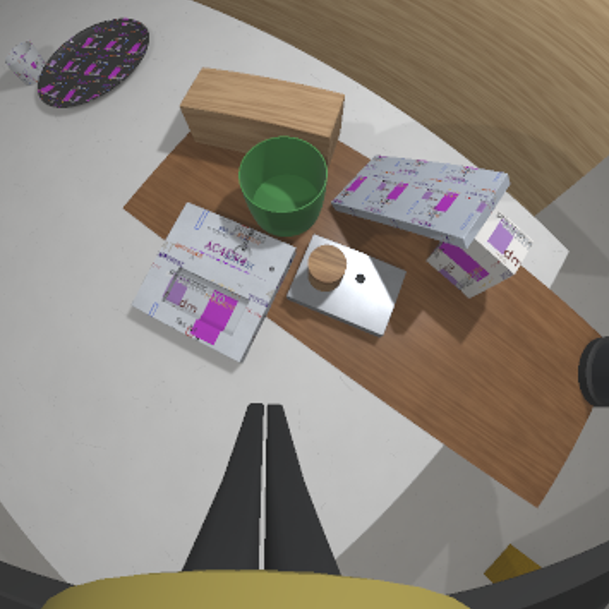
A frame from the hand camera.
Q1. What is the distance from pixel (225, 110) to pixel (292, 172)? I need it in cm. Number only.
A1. 11

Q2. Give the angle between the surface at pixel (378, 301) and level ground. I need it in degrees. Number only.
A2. 0

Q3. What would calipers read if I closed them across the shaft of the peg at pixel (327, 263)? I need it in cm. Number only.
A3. 4

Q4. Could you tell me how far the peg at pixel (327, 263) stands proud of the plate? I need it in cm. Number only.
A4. 4

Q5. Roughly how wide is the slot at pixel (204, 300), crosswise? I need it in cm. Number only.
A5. 4

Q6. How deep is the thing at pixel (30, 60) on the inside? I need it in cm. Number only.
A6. 6

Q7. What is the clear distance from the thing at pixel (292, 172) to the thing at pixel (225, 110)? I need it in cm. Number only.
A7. 1

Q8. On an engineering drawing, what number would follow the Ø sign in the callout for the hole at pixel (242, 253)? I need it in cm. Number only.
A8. 2

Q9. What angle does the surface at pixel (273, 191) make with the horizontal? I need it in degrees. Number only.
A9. 0

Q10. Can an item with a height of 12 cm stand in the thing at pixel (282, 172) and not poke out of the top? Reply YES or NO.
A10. NO

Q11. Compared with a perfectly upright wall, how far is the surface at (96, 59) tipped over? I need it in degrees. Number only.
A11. 90

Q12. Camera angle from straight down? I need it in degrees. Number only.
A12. 11

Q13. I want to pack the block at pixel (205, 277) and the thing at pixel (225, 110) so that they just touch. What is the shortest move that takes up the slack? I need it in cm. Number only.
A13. 9

